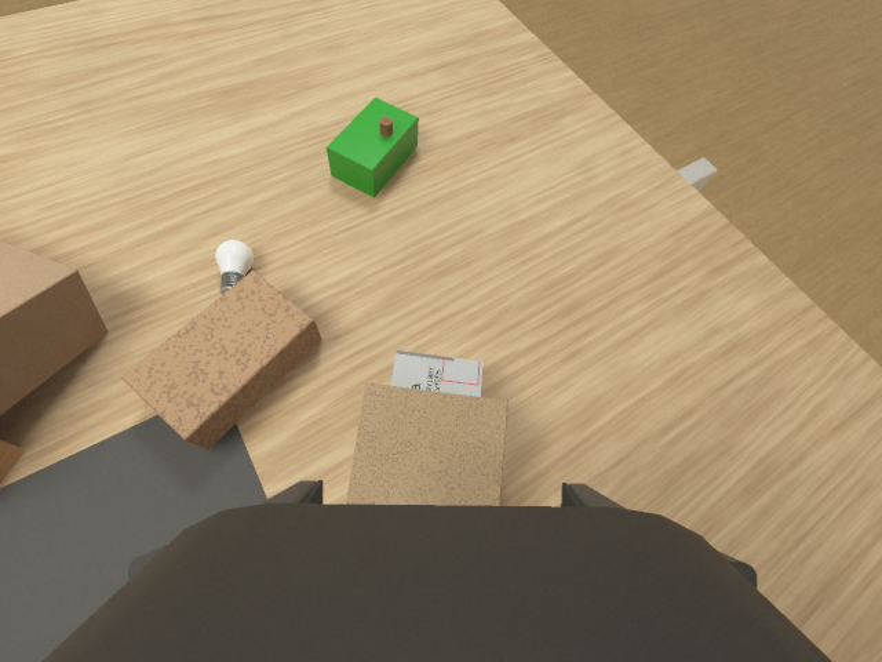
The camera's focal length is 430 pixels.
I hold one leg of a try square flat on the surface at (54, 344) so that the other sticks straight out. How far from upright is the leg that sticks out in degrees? approximately 90°
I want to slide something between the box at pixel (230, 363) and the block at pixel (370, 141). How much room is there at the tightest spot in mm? approximately 102 mm
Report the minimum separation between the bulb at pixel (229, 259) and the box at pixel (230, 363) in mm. approximately 6 mm
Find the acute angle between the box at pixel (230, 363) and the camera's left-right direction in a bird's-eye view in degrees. approximately 52°
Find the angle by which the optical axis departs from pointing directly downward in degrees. approximately 25°
